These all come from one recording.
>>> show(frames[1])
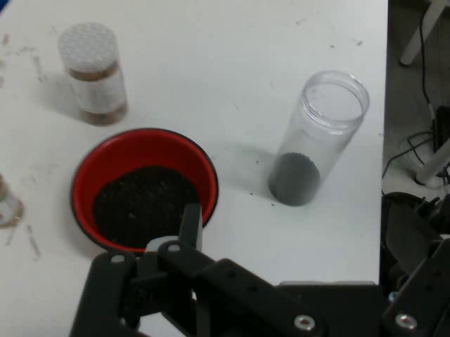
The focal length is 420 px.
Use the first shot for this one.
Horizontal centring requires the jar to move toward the left.
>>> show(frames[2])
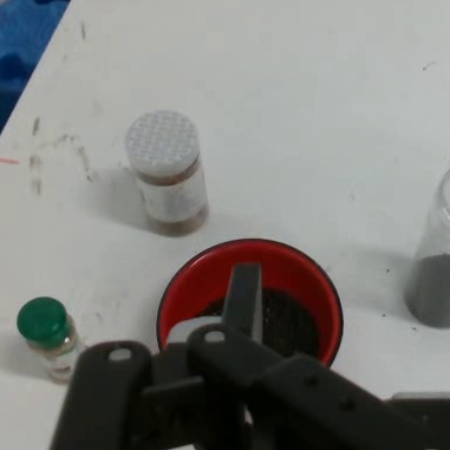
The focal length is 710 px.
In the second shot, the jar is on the left.
